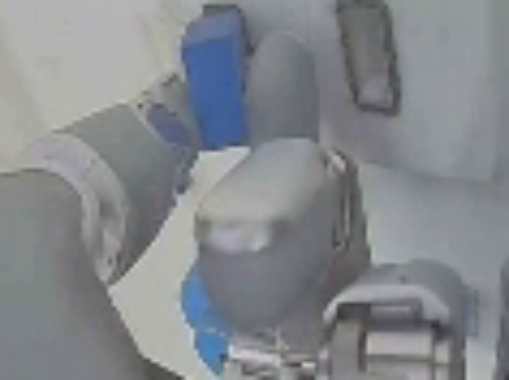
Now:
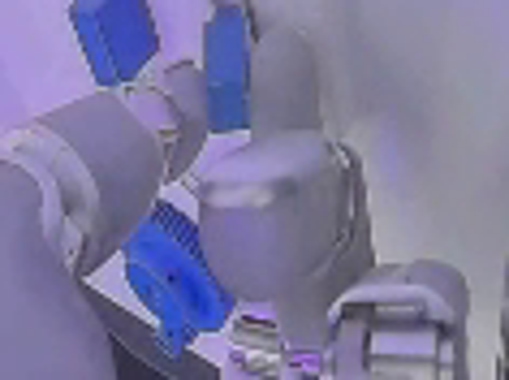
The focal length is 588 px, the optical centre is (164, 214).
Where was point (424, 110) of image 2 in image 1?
out of view
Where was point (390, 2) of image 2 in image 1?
out of view
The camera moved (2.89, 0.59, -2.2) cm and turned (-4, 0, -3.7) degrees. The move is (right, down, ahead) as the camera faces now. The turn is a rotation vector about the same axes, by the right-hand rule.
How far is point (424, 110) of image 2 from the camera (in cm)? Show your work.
In image 1: out of view, so can't triangulate
Depth ≈ 12.7 cm
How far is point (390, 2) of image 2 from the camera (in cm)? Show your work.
In image 1: out of view, so can't triangulate
Depth ≈ 11.6 cm
